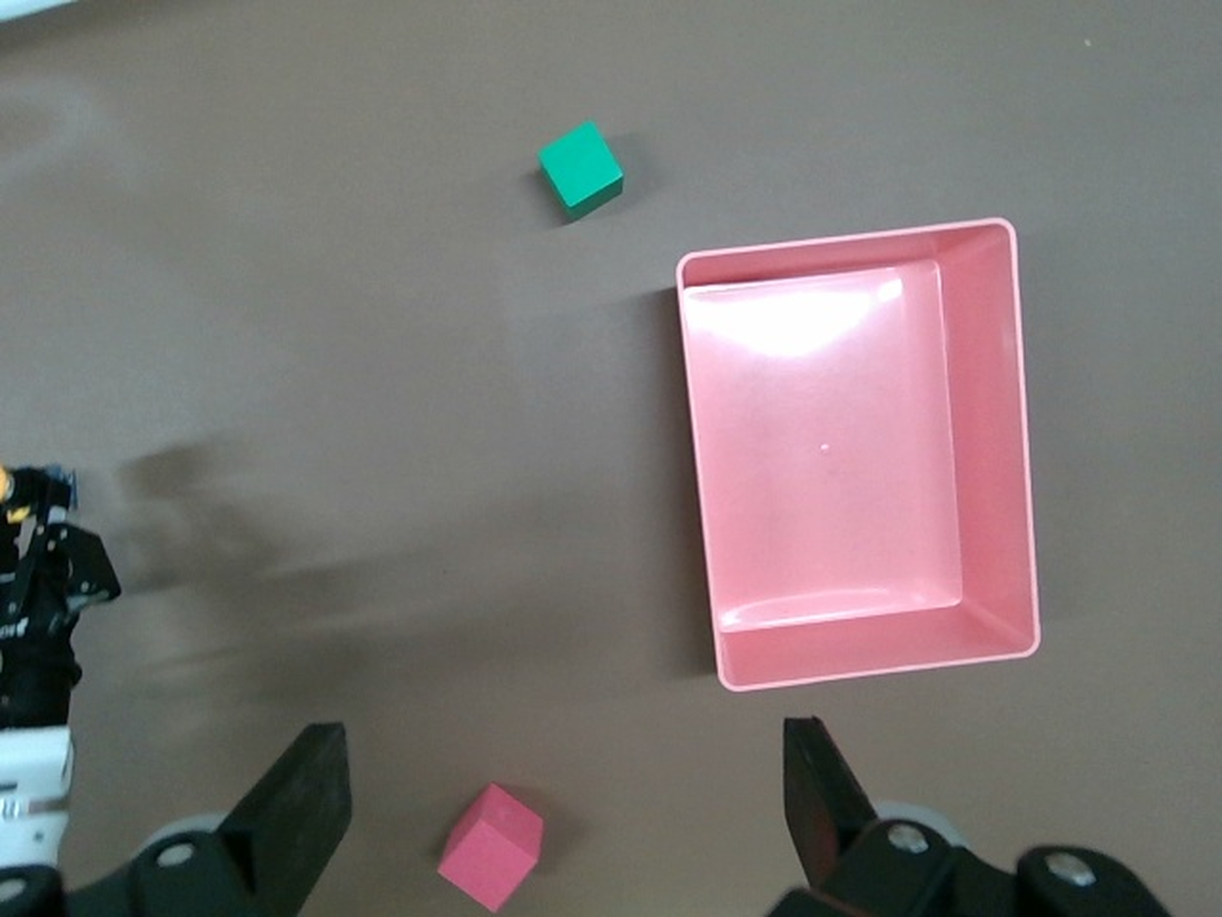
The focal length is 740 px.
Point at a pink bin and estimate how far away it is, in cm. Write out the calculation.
Pixel: (854, 362)
Endpoints: (697, 472), (1025, 438)
Apparent size = √((1025 − 697)² + (472 − 438)²) = 330 px
True size ≈ 25.2 cm
Depth = focal length × true size ÷ apparent size = 740 × 25.2 ÷ 330 = 56.5 cm
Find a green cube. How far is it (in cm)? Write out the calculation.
Pixel: (579, 163)
Endpoints: (562, 136), (601, 204)
Apparent size = √((601 − 562)² + (204 − 136)²) = 78 px
True size ≈ 5.7 cm
Depth = focal length × true size ÷ apparent size = 740 × 5.7 ÷ 78 = 54.1 cm
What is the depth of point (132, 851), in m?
0.663
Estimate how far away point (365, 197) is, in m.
0.602
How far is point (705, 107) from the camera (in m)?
0.596
